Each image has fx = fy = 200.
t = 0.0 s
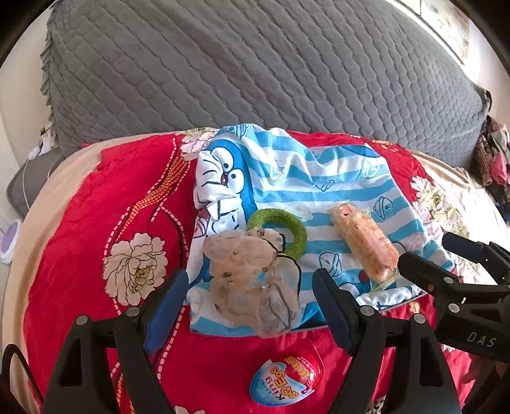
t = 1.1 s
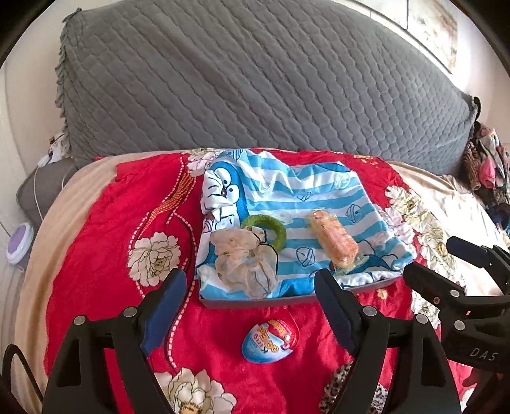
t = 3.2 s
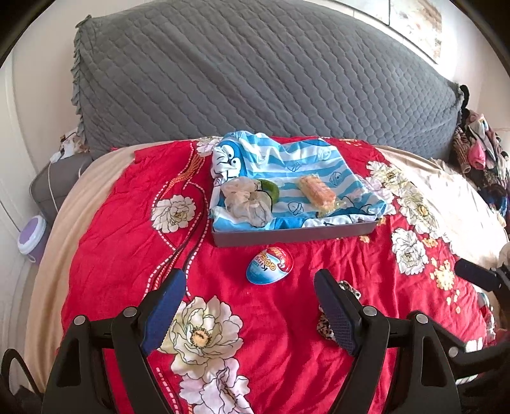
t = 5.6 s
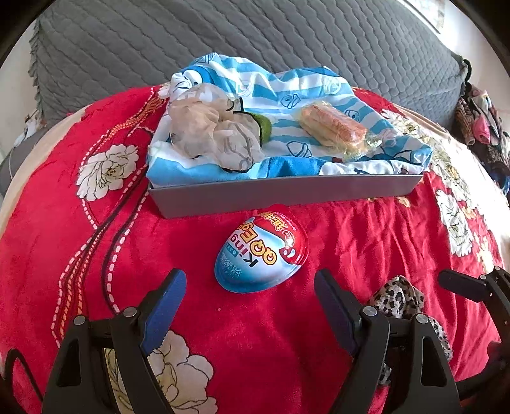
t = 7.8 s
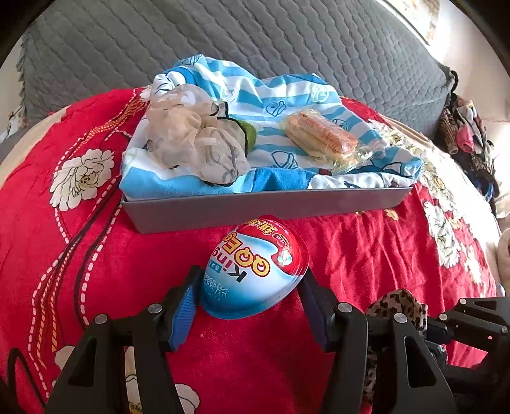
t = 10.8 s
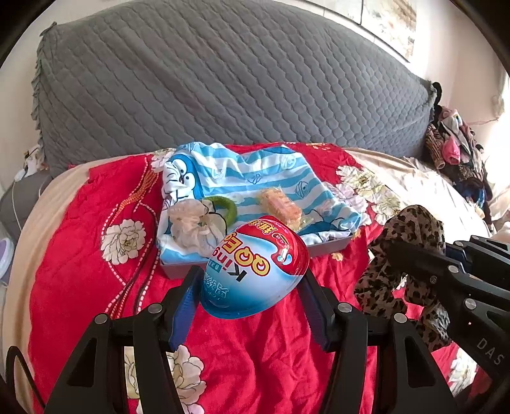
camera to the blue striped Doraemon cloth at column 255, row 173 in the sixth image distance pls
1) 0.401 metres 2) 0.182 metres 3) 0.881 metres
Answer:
1
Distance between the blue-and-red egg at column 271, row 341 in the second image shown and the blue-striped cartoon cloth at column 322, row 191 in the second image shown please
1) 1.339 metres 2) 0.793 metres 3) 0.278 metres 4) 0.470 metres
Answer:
3
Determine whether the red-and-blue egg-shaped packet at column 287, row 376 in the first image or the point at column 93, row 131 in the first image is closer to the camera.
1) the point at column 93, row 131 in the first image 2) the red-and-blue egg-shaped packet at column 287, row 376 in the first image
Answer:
2
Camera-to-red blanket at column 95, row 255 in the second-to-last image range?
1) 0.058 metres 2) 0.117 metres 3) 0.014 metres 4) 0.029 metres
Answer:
2
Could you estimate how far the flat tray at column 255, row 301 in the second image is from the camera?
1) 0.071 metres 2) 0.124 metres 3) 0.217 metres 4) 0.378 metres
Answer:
3
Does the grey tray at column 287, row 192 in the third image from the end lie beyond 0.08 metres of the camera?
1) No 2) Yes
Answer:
2
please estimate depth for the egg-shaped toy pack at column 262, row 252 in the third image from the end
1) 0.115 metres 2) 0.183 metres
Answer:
1
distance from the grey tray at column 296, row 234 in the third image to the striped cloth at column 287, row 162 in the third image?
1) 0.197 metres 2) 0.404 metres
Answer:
1
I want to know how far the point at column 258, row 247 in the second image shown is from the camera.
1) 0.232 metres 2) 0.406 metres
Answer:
1
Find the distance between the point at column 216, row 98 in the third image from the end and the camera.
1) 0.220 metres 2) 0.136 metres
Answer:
2
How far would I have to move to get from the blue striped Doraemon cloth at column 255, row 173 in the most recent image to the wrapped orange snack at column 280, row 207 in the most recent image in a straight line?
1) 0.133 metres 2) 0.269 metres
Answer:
1
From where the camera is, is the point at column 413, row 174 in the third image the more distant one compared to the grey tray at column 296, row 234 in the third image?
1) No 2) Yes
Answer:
2
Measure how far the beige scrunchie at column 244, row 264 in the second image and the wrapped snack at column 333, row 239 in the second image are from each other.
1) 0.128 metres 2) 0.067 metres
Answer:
1
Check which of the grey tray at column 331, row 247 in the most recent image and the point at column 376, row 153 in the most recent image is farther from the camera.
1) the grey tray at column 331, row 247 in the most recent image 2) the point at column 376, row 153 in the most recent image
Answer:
2
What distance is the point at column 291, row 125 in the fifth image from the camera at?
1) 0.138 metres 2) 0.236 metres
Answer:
2
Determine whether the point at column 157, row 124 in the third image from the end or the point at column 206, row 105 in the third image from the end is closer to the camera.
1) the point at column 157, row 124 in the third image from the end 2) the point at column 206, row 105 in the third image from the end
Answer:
2
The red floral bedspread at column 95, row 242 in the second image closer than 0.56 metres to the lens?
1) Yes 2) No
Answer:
1
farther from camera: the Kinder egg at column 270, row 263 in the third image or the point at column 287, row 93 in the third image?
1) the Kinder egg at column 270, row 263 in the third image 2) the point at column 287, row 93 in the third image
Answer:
2
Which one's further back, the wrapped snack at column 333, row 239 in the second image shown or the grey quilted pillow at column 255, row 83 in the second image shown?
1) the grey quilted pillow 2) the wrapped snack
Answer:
1
